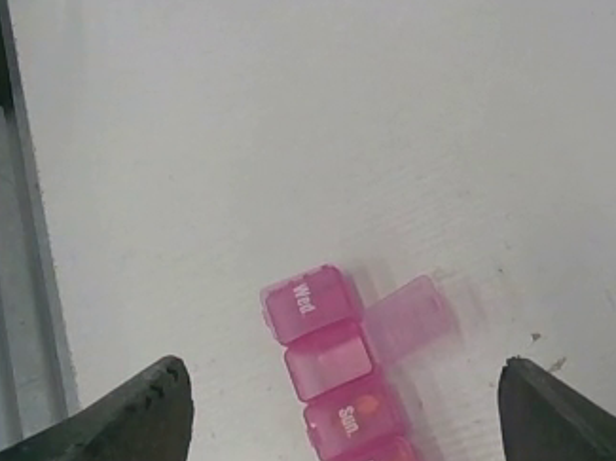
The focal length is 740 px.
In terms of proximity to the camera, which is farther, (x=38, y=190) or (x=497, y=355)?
(x=38, y=190)

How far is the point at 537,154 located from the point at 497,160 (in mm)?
19

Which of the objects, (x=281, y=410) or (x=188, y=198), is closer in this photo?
(x=281, y=410)

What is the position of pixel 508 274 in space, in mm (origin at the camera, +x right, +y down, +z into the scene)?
(93, 20, 337)

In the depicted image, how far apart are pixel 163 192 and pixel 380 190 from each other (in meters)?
0.125

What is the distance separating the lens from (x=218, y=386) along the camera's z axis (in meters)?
0.368

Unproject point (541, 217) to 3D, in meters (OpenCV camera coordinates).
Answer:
(0.109, -0.006, 0.341)

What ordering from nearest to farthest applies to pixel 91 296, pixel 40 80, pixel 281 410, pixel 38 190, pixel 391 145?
pixel 281 410, pixel 391 145, pixel 91 296, pixel 38 190, pixel 40 80

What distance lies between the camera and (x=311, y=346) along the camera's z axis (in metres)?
0.335

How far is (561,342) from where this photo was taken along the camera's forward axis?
0.318 m

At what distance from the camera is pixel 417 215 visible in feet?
1.189

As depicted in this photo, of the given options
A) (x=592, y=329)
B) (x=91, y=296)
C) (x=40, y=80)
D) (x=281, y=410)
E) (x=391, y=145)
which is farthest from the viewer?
(x=40, y=80)

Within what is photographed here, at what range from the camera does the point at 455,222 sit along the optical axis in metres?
0.354

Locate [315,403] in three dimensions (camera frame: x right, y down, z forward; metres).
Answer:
(0.003, 0.077, 0.324)

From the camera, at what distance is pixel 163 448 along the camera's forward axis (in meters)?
0.127

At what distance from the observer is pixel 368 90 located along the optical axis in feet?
1.302

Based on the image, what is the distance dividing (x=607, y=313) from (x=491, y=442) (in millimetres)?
76

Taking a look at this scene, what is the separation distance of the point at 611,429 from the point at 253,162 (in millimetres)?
321

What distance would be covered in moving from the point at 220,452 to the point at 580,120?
0.236 metres

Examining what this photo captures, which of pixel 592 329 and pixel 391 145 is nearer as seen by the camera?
pixel 592 329

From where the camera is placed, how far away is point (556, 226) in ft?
1.105

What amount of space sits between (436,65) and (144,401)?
1.011 feet

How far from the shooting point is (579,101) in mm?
354
